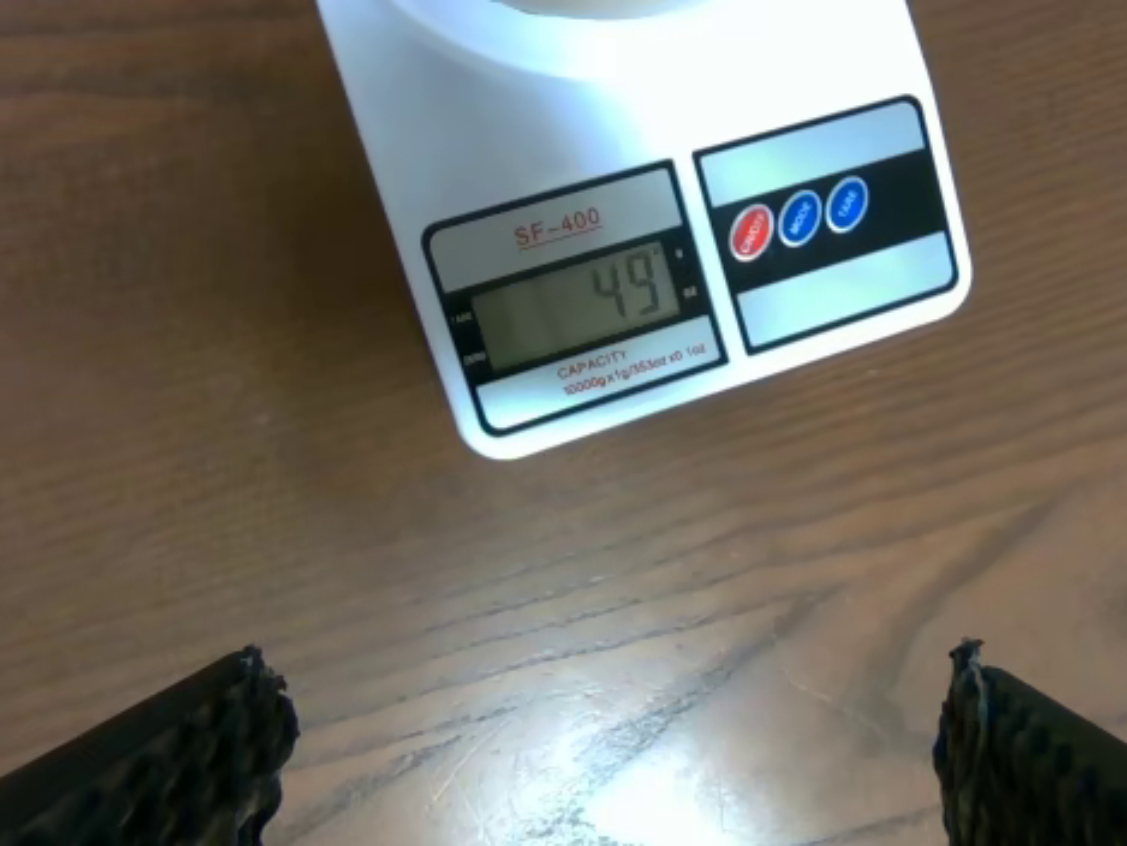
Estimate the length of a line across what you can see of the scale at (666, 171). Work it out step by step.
True size: about 15.1 cm
Edges: (394, 237), (924, 66)
Apparent size = sqrt((924 - 394)^2 + (237 - 66)^2) = 557 px
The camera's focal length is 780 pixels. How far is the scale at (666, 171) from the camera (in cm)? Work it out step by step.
Depth = focal length * true size / apparent size = 780 * 15.1 / 557 = 21.1 cm
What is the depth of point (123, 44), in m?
0.20
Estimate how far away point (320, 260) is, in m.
0.21
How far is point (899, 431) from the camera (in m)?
0.23
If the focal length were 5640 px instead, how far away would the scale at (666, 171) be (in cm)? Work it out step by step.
Depth = focal length * true size / apparent size = 5640 * 15.1 / 557 = 152.9 cm
